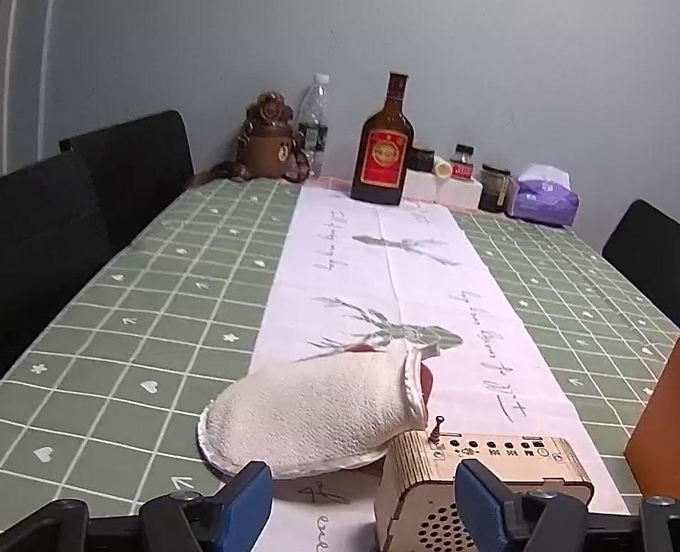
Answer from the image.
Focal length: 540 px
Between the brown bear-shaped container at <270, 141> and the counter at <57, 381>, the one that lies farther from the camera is the brown bear-shaped container.
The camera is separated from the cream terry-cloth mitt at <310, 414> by 34.1 centimeters.
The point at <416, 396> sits 31.4 centimeters from the camera.
